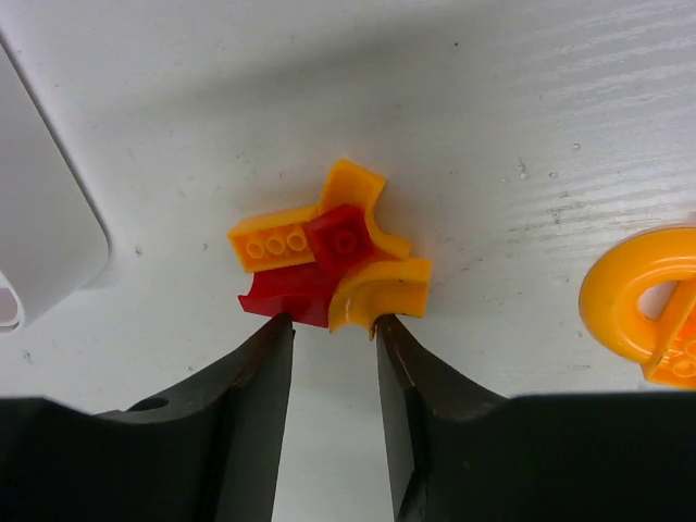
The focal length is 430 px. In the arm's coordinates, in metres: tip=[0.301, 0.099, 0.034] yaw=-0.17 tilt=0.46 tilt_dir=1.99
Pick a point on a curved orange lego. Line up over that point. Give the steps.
Curved orange lego: pixel (387, 287)
Spot straight below the gripper: (335, 319)
Offset right in the image ≈ 0.018 m
Offset up in the image ≈ 0.017 m
Image right, in the arm's axes = (cos(yaw), sin(yaw)) = (cos(-0.17), sin(-0.17)) = (0.986, -0.169)
Image up, in the arm's axes = (-sin(yaw), cos(yaw)) = (0.169, 0.986)
Move = offset right · image right + offset up · image up = 0.018 · (0.986, -0.169) + 0.017 · (0.169, 0.986) = (0.021, 0.014) m
Target = tip + move = (0.301, 0.099) + (0.021, 0.014) = (0.322, 0.113) m
Distance to move = √(0.021² + 0.014²) = 0.025 m
Already lined up (within 0.02 m)? 0.025 ≥ 0.02, so no
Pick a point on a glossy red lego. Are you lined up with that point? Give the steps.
Glossy red lego: pixel (342, 245)
Spot straight below the gripper: (335, 319)
Offset right in the image ≈ 0.005 m
Offset up in the image ≈ 0.032 m
Image right, in the arm's axes = (cos(yaw), sin(yaw)) = (cos(-0.17), sin(-0.17)) = (0.986, -0.169)
Image up, in the arm's axes = (-sin(yaw), cos(yaw)) = (0.169, 0.986)
Move = offset right · image right + offset up · image up = 0.005 · (0.986, -0.169) + 0.032 · (0.169, 0.986) = (0.010, 0.031) m
Target = tip + move = (0.301, 0.099) + (0.010, 0.031) = (0.311, 0.130) m
Distance to move = √(0.010² + 0.031²) = 0.033 m
Lined up (within 0.02 m)? 0.033 ≥ 0.02, so no
